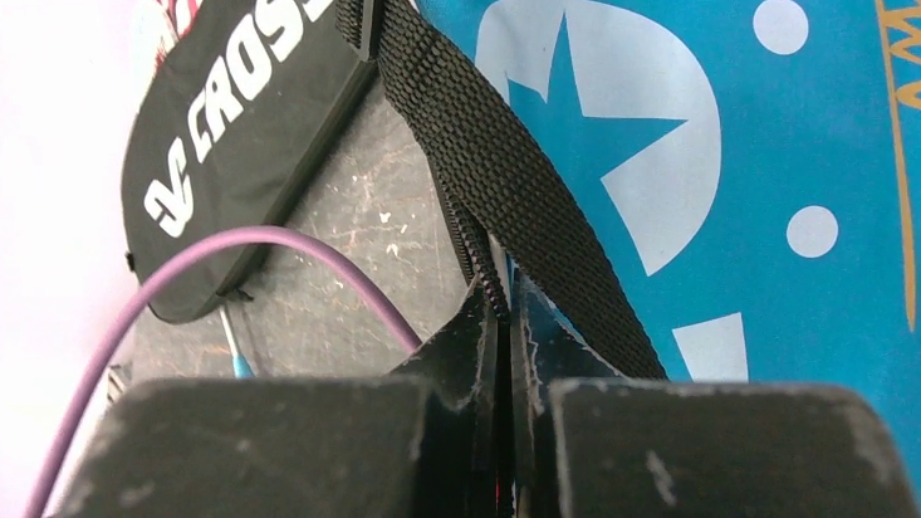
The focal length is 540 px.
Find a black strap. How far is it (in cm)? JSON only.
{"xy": [483, 152], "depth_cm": 11.7}
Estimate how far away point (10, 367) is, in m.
0.705
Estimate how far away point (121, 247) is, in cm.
76.2
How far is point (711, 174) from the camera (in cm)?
21.0
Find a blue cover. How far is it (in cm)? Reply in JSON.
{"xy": [753, 68], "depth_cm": 20.7}
